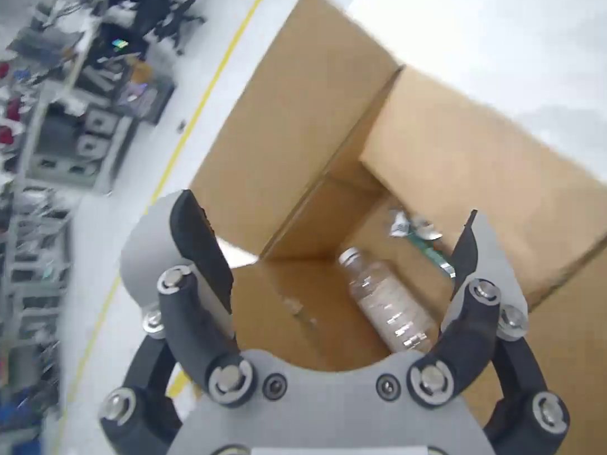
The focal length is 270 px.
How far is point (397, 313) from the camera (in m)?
0.36
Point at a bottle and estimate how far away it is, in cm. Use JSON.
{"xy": [392, 310], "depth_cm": 36.2}
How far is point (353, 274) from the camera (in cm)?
41.7
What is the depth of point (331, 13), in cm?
26.3
